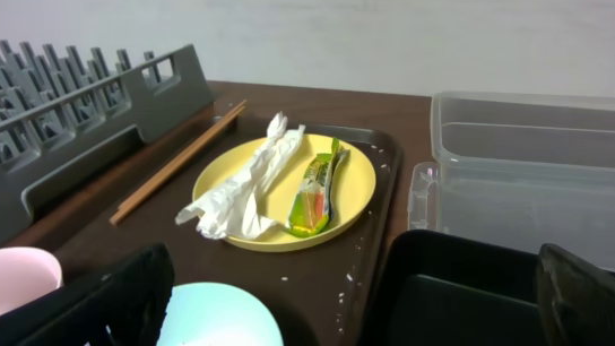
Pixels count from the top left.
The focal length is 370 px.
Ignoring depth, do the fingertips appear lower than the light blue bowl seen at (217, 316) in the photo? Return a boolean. False.
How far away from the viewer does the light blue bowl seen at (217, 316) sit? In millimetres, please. The depth is 236 millimeters.
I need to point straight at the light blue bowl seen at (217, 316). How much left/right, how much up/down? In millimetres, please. The offset is 85 millimeters to the left and 130 millimeters down.
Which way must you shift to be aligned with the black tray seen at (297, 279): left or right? It's left for the black tray seen at (297, 279).
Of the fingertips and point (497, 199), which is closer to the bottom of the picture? The fingertips are nearer the bottom of the picture than point (497, 199).
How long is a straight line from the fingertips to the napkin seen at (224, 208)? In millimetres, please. Looks like 248 millimeters.
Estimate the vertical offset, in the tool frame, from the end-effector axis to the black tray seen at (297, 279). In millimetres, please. It's 153 millimeters down.
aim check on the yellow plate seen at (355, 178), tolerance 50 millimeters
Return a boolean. False
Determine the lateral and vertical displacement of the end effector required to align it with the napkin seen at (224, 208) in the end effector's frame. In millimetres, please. Aligning the claw with the napkin seen at (224, 208) in gripper coordinates takes 109 millimeters to the left and 114 millimeters down.
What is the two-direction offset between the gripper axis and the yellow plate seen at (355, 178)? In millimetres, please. In the gripper's own frame, pointing the fingers straight at the yellow plate seen at (355, 178) calls for a shift of 6 millimeters to the right and 129 millimeters down.
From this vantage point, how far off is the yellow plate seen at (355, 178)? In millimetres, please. It's about 394 millimeters away.
